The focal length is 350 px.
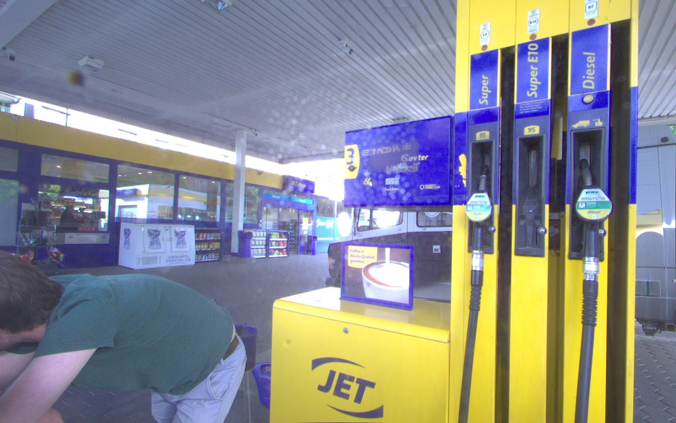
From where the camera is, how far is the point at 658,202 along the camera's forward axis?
111cm

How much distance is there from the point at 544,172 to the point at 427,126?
1.68ft

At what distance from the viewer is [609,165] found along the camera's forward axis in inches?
46.7

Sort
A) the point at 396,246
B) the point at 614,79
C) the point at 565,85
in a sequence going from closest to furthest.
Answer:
the point at 565,85, the point at 614,79, the point at 396,246

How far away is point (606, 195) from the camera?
1.15 meters

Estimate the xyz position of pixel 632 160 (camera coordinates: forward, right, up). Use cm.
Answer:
(117, 100, 19)

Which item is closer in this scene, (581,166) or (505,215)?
(505,215)

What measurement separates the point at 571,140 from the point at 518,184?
0.34 m

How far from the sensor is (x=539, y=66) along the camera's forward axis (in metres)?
1.07

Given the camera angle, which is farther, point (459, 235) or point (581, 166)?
point (459, 235)

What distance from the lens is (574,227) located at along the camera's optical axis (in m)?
1.09

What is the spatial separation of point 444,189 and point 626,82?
0.68 metres

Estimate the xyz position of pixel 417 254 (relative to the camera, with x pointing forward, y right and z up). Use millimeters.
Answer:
(5509, 1265, -560)

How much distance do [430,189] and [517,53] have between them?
50 cm

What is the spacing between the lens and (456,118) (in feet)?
3.91

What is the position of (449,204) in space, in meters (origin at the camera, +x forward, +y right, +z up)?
(1.22, 0.39, 0.04)

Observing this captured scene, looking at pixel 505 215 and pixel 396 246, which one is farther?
pixel 396 246

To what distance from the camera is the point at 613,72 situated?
1132 millimetres

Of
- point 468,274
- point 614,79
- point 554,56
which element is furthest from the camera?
point 468,274

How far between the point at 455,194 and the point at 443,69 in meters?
0.40

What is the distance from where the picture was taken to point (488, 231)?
48.6 inches

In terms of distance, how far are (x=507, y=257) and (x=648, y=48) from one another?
13.0 feet

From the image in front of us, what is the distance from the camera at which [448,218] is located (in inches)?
55.4
